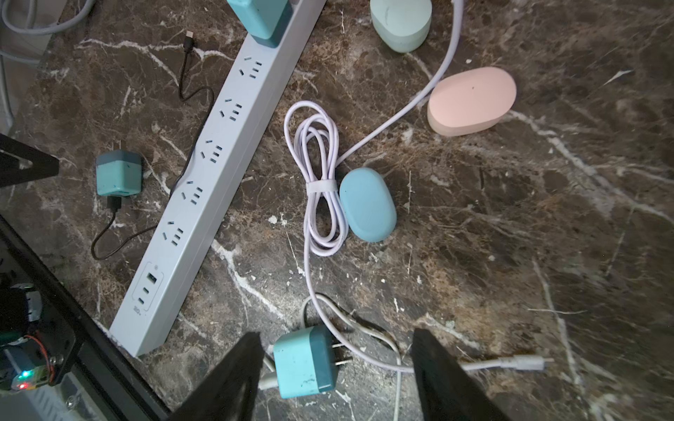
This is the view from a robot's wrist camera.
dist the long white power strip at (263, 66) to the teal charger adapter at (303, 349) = 23.6 centimetres
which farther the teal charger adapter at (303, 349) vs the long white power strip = The long white power strip
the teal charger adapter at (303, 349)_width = 4.7 centimetres
